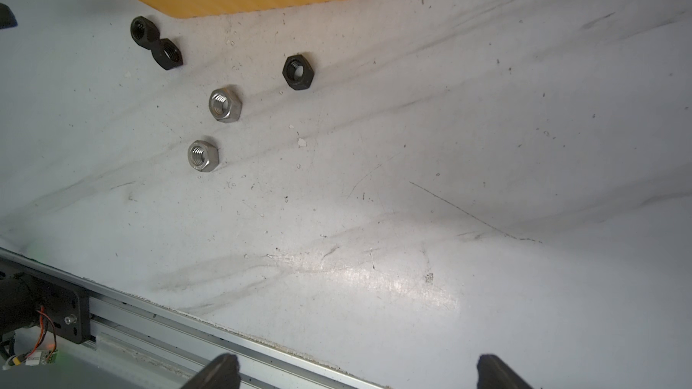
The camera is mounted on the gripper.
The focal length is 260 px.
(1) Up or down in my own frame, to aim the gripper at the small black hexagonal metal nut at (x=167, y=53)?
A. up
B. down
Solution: A
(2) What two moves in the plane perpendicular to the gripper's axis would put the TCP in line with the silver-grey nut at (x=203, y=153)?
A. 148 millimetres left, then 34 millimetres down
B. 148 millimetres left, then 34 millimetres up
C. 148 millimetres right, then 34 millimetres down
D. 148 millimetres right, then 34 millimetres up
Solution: B
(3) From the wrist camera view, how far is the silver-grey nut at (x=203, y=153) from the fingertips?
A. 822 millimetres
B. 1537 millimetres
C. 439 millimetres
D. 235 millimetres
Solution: D
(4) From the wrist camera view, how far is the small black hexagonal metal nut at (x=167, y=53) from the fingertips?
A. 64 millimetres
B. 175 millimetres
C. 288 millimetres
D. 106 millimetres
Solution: C
